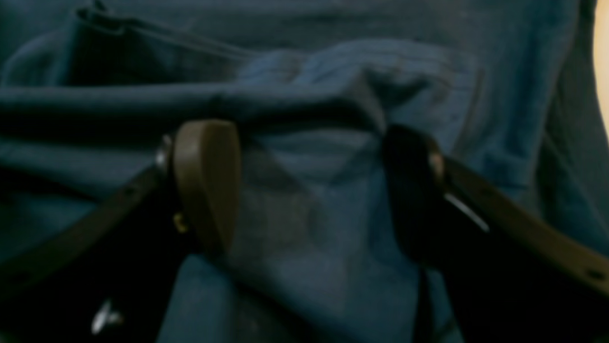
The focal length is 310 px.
For this image, is the spot at pixel (41, 225) less than 200mm away from the camera?
Yes

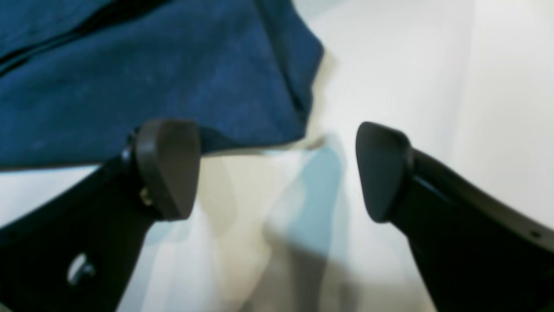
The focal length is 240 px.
For this image, is the spot at pixel (98, 127) less than 70mm away from the camera?
No

